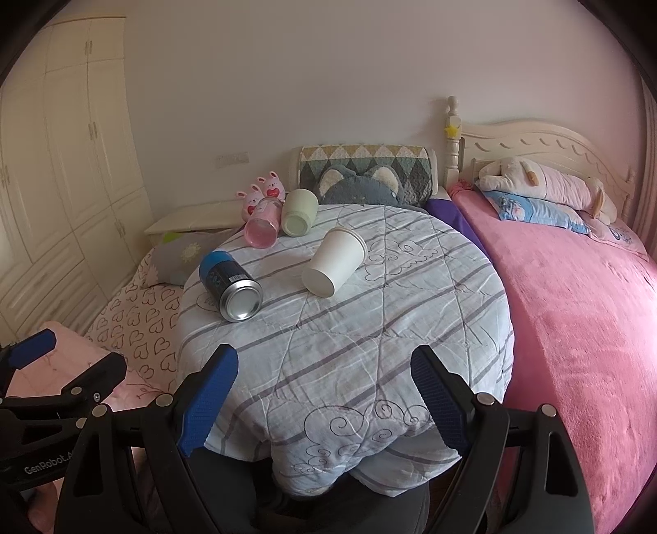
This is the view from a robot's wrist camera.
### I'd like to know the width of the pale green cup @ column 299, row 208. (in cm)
roughly 7.1 cm

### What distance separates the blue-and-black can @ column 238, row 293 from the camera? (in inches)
It's 12.1 in away.

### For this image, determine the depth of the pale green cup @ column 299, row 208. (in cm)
49.8 cm.

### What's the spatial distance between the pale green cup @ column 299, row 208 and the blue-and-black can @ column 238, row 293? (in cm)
About 25.8 cm apart.

